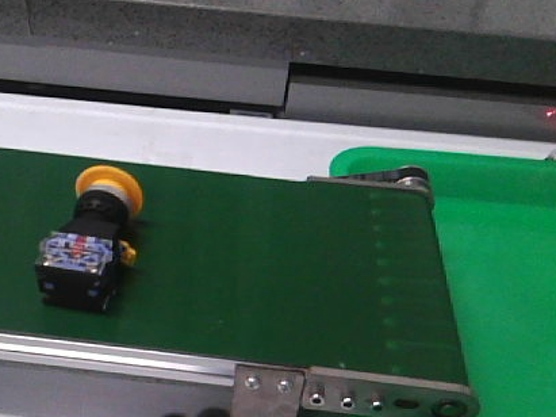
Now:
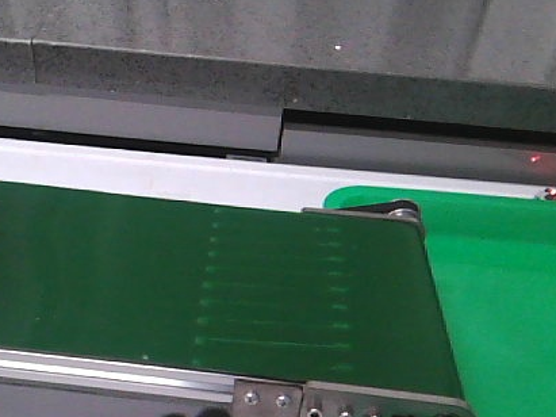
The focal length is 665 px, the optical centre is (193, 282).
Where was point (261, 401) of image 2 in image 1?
[263, 386]
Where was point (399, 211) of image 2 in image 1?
[408, 180]
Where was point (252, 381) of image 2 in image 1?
[254, 366]
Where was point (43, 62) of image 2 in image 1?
[38, 13]
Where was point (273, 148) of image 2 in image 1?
[279, 103]
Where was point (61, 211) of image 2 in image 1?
[58, 181]
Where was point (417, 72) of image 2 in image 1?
[431, 23]
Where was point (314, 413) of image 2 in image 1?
[316, 398]
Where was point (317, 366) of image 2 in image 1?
[319, 350]
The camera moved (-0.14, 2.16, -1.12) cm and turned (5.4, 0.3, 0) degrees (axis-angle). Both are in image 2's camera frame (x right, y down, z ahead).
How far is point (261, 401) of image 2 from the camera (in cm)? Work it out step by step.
In image 1: (263, 386)
Lens distortion: small
Corrected for the turn = (263, 386) rotated by (-5.4, -0.3, 0) degrees = (261, 451)
Parallax in y = 451 - 401 = 50 px
Pixels from centre = 451 - 282 = 169 px
Depth = (focal length × move down - pixels from centre × move ahead) / parallax = (665 × 2.16 - 169 × (-1.12)) / 50 = (1436.4 - (-189.28)) / 50 = 1625.68 / 50 = 32.5 cm
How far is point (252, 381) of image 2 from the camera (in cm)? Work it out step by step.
In image 1: (254, 366)
Lens distortion: small
Corrected for the turn = (254, 366) rotated by (-5.4, -0.3, 0) degrees = (251, 431)
Parallax in y = 431 - 381 = 50 px
Pixels from centre = 431 - 282 = 149 px
Depth = (focal length × move down - pixels from centre × move ahead) / parallax = (665 × 2.16 - 149 × (-1.12)) / 50 = (1436.4 - (-166.88)) / 50 = 1603.28 / 50 = 32.1 cm
